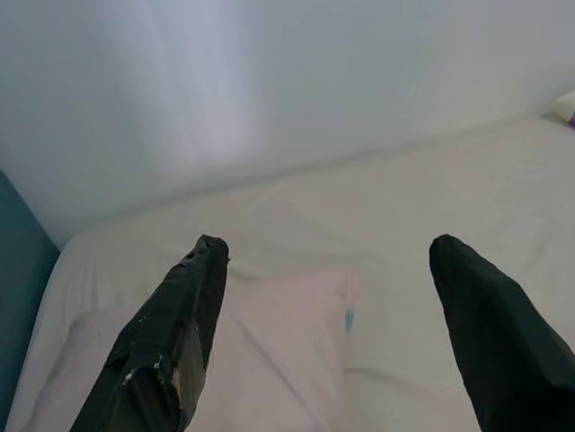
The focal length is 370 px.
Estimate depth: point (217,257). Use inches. The camera is 3.8 in from point (217,257).
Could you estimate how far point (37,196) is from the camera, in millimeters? About 719 mm from the camera.
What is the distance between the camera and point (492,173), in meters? Depth: 0.776 m.
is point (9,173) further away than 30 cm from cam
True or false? true
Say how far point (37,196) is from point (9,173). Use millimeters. It comes to 64 mm.
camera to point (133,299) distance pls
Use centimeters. About 56.1 cm from the camera.
